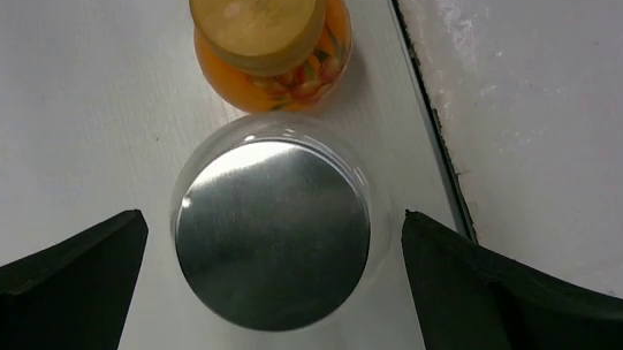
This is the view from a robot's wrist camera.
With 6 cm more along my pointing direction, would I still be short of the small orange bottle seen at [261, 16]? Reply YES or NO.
NO

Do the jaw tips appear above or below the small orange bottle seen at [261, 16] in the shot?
below

